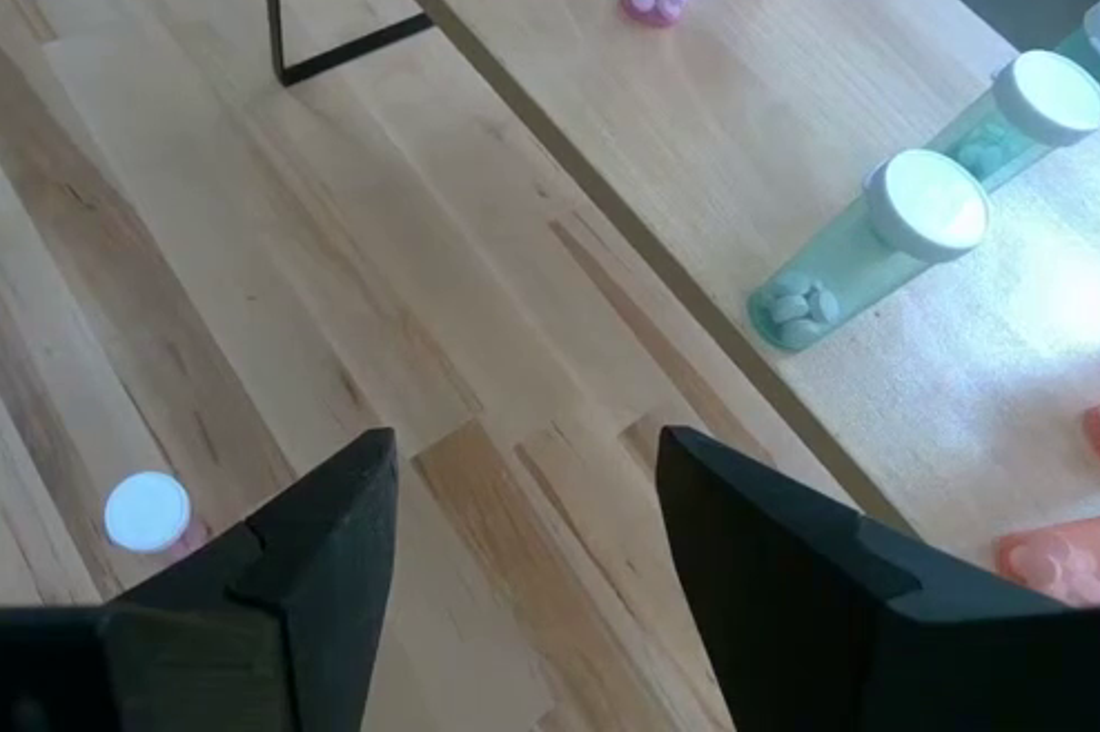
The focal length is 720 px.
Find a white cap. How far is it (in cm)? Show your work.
Pixel: (925, 190)
Edges: (871, 177), (982, 233)
Size in the image = √((982 - 871)² + (233 - 177)²) = 124 px
Real size ≈ 2.7 cm
Depth = focal length × real size / size in the image = 720 × 2.7 / 124 = 15.7 cm
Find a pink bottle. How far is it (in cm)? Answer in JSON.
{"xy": [646, 5], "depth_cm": 25.3}
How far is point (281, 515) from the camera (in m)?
0.075
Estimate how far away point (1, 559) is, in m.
0.280
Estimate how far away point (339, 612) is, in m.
0.074
